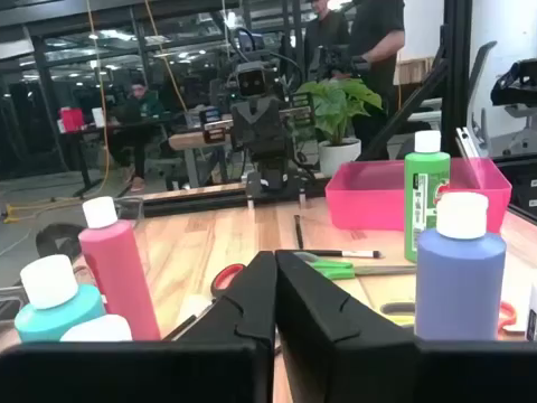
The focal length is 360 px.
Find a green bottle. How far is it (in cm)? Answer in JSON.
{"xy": [427, 161], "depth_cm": 42.3}
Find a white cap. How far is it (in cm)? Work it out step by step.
Position in the image: (49, 283)
Edges: (42, 259), (57, 305)
Size in pixels = √((57 − 42)² + (305 − 259)²) = 48 px
Physical size ≈ 3.0 cm
Depth = focal length × physical size / size in pixels = 360 × 3.0 / 48 = 22.5 cm
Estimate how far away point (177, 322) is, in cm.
42.3
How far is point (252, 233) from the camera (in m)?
0.639
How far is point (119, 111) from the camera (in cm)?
456.5
